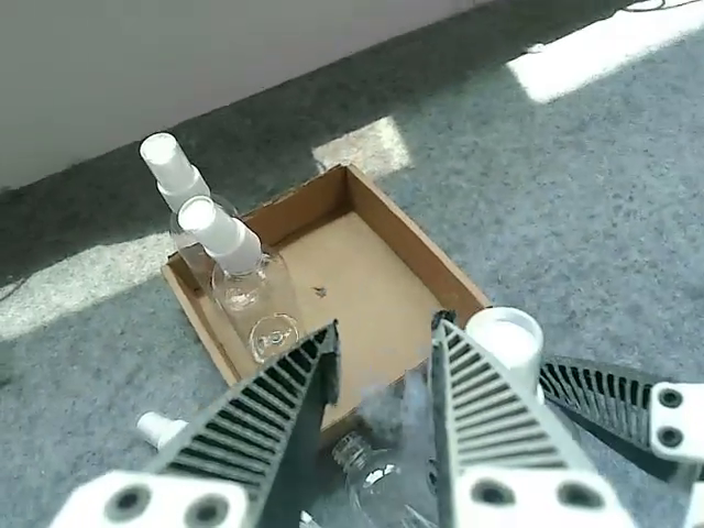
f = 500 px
Estimate, in the real 3D scene, the distance from the spot at (135, 498) to the spot at (243, 165).
A. 70 cm
B. 11 cm
C. 38 cm
D. 20 cm

C.

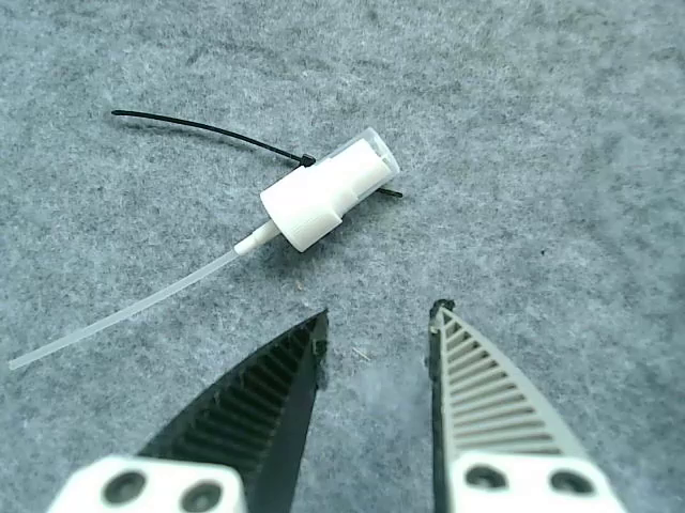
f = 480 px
Estimate, in the real 3D scene, the distance from the spot at (27, 180) to the spot at (41, 202). In centimetres, please.

1 cm.

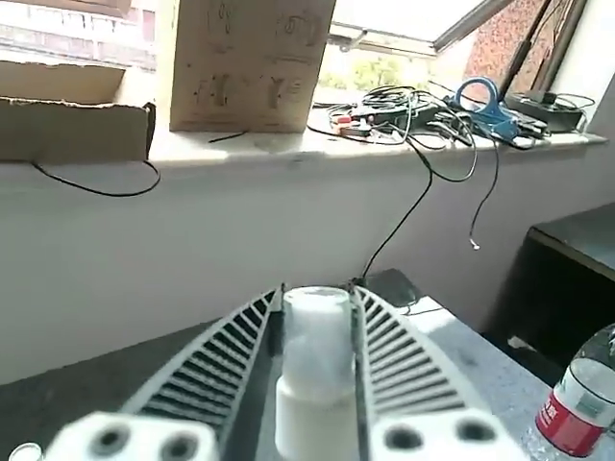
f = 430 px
Estimate, in the real 3D scene, the distance from the spot at (487, 285) to the spot at (282, 45).
A. 131 cm
B. 77 cm

B.

